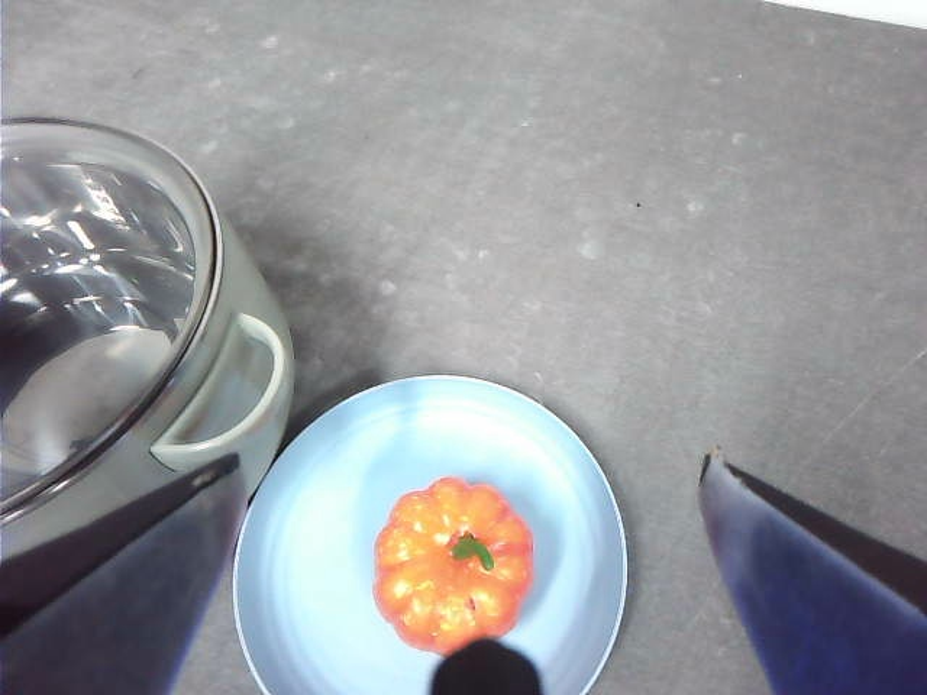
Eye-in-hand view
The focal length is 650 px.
wrist-cam end effector alignment to the orange pumpkin	left by 0.009 metres, down by 0.124 metres
claw alignment to the blue plate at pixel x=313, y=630	left by 0.082 metres, down by 0.186 metres
the lid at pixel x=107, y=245 lateral side relative to the gripper	left
camera range to the blue plate	0.336 metres
